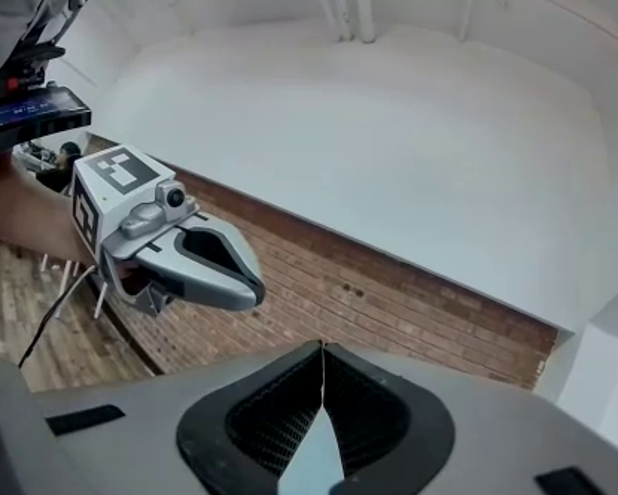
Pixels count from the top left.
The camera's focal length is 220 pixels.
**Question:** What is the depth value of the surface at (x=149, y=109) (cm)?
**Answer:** 179.4 centimeters

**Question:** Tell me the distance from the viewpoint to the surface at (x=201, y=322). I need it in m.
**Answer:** 1.302 meters

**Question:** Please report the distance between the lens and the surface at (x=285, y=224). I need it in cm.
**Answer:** 126.0 centimeters

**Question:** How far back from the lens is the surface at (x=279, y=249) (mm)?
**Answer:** 1242 millimeters

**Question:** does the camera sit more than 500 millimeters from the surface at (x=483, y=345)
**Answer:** yes

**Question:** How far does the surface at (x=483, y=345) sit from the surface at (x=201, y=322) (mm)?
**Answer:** 1541 millimeters

